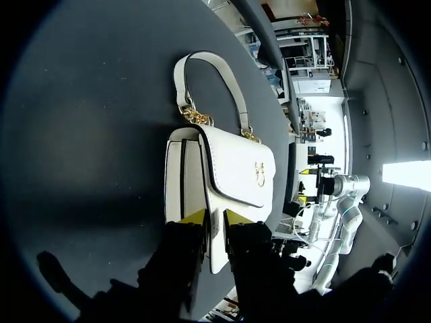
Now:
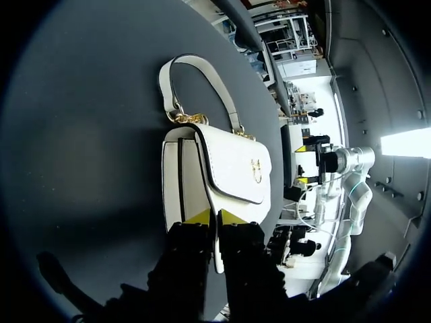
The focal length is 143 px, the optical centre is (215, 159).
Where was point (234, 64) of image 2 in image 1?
[261, 93]
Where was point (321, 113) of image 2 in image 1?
[329, 133]
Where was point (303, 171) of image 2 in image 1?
[304, 188]
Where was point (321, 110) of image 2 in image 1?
[329, 130]
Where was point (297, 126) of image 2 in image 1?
[305, 144]
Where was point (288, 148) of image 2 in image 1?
[293, 165]
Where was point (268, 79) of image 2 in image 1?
[283, 96]
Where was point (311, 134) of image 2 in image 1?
[316, 152]
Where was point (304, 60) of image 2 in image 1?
[319, 79]
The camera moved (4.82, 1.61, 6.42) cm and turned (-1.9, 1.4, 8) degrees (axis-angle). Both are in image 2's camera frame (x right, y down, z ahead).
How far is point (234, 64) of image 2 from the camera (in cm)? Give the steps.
Match in image 1: (261, 93)
Lens distortion: too large to triangulate
Depth by eye ≈ 29.9 cm
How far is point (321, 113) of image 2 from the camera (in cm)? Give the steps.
Match in image 1: (329, 133)
Lens distortion: too large to triangulate
Depth by eye ≈ 381.8 cm
